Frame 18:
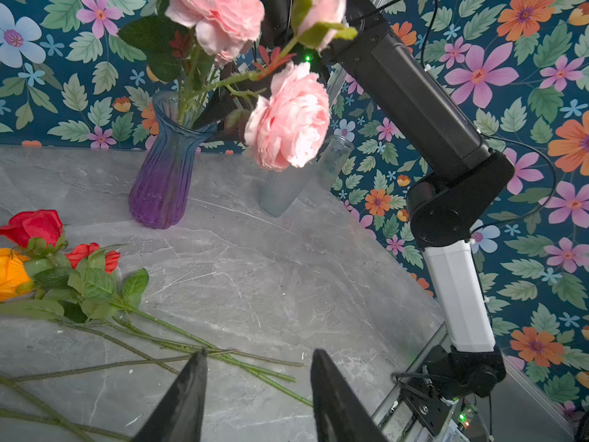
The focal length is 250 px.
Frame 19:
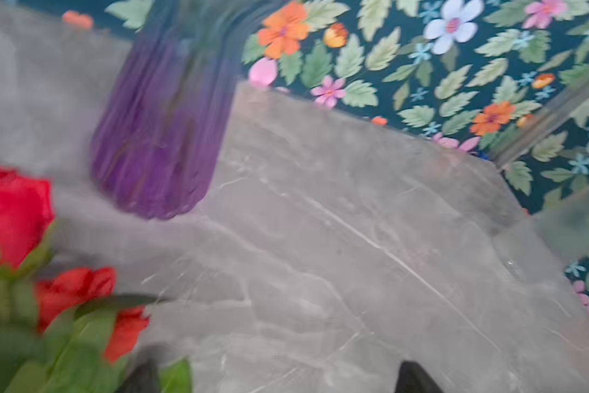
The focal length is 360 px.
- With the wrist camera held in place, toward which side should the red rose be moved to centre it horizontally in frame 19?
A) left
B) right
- B)
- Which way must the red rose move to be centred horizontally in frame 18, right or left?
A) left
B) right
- B)
